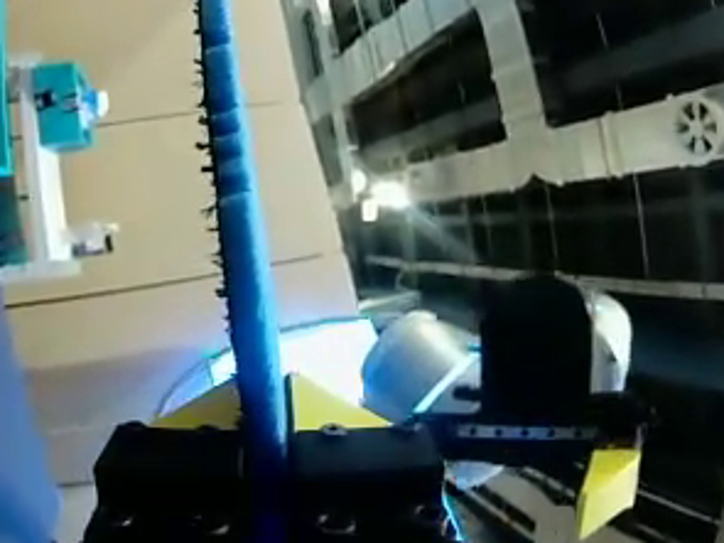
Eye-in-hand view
(1) Estimate how far from the lens the blue insole located at [234, 138] is. Use cm.
Solution: 9
(2) Which one's nearer, pixel [440, 168] or pixel [362, 340]?
Solution: pixel [362, 340]
(3) Tell me which of pixel [396, 57] and pixel [568, 57] sits nearer to the lens.
Solution: pixel [568, 57]
(4) Compute the depth of pixel [6, 187] in camera coordinates. Use cm.
Solution: 153
(5) Going by depth from the camera, is pixel [592, 116] the nearer one relative to pixel [546, 232]? Yes or no?
Solution: Yes.
(6) how far is the blue insole located at [234, 138] from pixel [568, 57] in real life
Use cm.
Solution: 490
